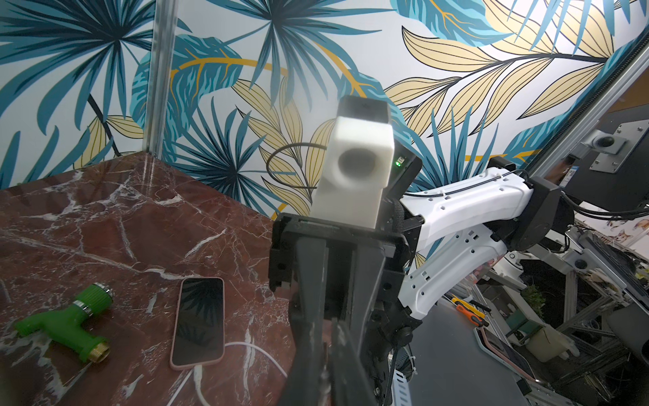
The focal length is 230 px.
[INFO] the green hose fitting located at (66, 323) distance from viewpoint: 0.296 meters.
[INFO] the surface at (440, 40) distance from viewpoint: 0.527 meters.
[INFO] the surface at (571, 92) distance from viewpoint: 0.537 meters.
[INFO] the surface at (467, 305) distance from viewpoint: 0.790 meters.
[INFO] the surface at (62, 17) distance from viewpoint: 0.412 meters.
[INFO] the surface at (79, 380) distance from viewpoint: 0.280 meters.
